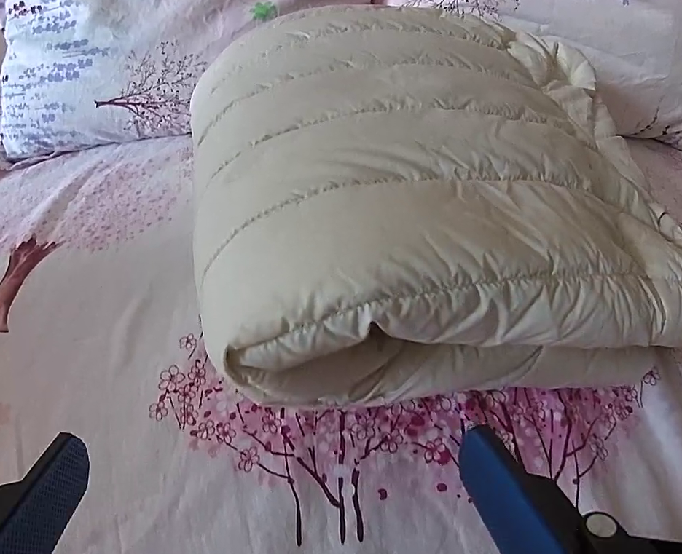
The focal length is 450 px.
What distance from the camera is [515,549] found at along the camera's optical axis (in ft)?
0.253

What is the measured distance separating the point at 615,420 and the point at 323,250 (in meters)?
0.161

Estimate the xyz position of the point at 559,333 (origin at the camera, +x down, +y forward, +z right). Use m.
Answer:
(0.018, 0.143, 0.077)

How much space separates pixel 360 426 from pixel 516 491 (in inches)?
4.13

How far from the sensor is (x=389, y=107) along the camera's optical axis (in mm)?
179

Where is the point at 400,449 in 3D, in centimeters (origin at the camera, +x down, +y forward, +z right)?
(6.9, 17.1, 2.5)

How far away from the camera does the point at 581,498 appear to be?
5.74 inches

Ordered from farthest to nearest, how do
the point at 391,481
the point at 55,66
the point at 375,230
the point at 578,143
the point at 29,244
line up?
the point at 55,66 > the point at 29,244 > the point at 578,143 > the point at 391,481 > the point at 375,230

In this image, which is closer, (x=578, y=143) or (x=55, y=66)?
(x=578, y=143)

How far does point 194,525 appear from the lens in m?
0.145

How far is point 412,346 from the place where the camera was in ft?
0.504

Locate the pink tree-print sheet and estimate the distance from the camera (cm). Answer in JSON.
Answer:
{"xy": [103, 384], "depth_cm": 19.2}

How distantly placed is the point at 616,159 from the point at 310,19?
0.653ft

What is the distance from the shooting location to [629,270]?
0.151m

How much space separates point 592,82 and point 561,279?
0.751ft

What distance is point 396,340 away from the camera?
0.151 meters

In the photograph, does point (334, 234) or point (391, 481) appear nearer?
point (334, 234)

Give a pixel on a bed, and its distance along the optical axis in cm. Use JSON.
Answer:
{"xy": [103, 298], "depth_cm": 23.7}

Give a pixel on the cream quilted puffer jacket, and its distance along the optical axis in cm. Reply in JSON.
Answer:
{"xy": [422, 195], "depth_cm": 14.5}

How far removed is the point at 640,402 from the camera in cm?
18.3
